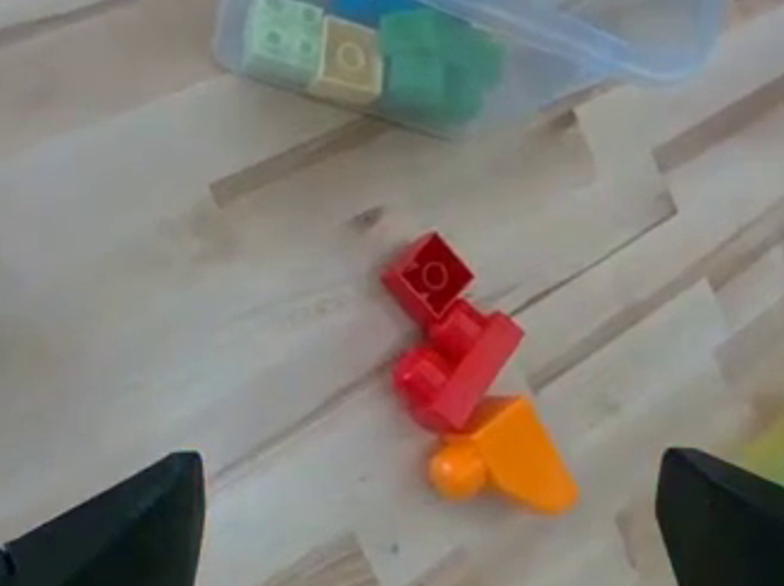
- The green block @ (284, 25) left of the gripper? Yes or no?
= yes
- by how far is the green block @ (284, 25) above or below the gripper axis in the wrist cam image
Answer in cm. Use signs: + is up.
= 7.3
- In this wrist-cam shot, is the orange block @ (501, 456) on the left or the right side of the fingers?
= right
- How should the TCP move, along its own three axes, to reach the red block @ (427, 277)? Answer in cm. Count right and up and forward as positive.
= (1.8, -4.5, 28.2)
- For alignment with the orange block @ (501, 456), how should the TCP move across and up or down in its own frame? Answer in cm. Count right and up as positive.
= (5.4, -12.6)
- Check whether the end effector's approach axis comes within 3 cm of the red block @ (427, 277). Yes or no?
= no
